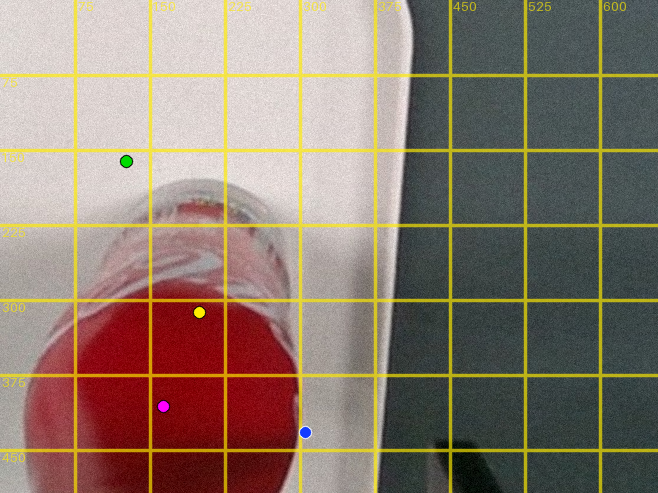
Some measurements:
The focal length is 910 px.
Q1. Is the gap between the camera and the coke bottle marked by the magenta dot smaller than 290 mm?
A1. yes

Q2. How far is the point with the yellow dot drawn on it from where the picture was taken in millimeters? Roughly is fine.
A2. roughly 156 mm

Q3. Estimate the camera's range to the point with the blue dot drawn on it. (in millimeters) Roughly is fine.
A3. roughly 297 mm

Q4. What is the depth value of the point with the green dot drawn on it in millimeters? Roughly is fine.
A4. roughly 272 mm

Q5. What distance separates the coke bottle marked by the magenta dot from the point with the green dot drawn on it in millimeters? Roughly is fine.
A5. roughly 145 mm

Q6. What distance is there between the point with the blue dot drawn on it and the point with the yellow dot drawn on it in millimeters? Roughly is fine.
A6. roughly 149 mm

